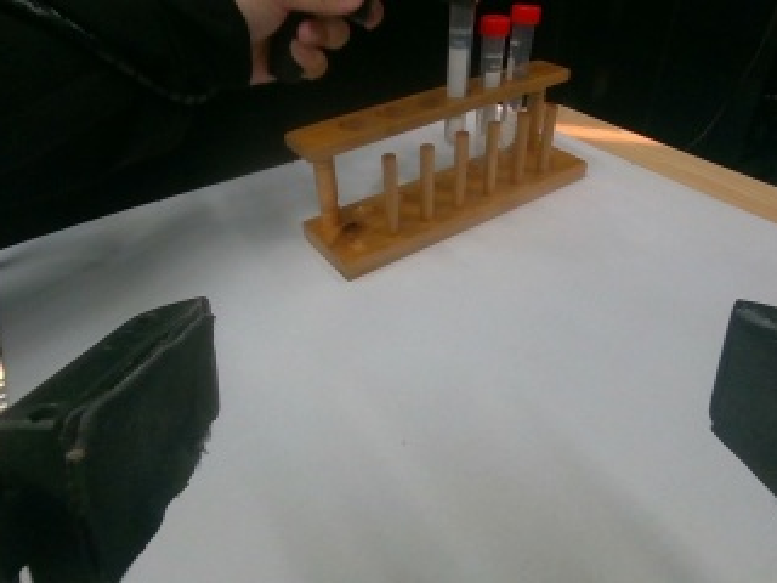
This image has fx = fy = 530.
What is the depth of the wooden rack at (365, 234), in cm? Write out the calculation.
True size ≈ 10.5 cm
Edge pixels: (419, 95), (460, 232)
Size in the image = √((460 - 419)² + (232 - 95)²) = 143 px
Distance = focal length · true size / size in the image = 530 · 10.5 / 143 = 38.9 cm
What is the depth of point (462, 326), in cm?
32.4
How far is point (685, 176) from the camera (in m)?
0.498
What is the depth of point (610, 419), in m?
0.266
